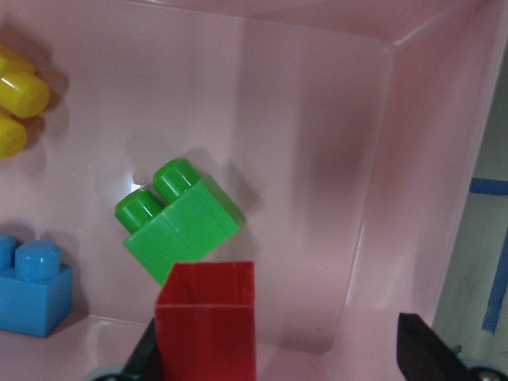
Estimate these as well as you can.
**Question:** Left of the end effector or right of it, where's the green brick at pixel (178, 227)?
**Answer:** Left

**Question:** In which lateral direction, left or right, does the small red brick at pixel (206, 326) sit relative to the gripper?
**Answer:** Left

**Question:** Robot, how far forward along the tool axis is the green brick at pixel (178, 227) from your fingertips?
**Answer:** About 6cm

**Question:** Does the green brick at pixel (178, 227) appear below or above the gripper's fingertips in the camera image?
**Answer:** Above

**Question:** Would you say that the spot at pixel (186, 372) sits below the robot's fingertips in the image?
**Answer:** Yes

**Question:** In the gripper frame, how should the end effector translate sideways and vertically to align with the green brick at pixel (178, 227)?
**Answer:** Left 6cm / up 3cm

